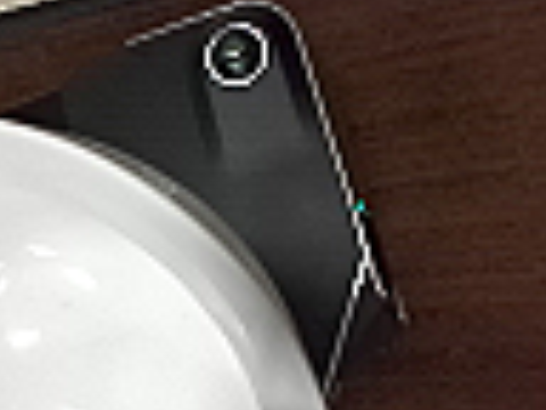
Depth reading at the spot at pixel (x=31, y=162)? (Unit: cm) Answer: I'd estimate 15 cm.
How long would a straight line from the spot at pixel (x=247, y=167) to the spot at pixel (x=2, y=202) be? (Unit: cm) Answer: Around 31 cm, point to point.
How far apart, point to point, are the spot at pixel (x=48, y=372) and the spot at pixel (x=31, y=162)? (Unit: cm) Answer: It comes to 7 cm.
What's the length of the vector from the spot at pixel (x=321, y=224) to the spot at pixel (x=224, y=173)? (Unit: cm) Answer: Best guess: 10 cm.
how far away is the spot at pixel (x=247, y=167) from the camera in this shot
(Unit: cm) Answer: That's 46 cm.
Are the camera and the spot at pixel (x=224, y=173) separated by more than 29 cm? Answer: Yes.
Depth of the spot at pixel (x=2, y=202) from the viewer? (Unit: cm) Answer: Roughly 15 cm from the viewpoint.
